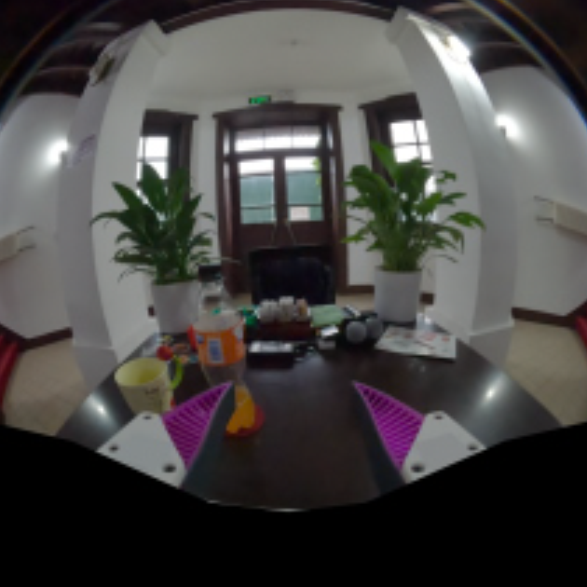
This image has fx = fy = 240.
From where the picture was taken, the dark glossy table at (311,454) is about 0.9 feet away.
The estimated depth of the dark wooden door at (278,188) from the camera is 11.7 feet.
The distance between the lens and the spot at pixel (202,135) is 9.6 feet.
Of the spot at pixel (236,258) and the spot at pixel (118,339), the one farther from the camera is the spot at pixel (236,258).
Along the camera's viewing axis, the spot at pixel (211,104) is 9.1 feet out.
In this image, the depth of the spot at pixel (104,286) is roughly 3.5 feet.
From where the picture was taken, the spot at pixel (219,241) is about 11.0 feet away.
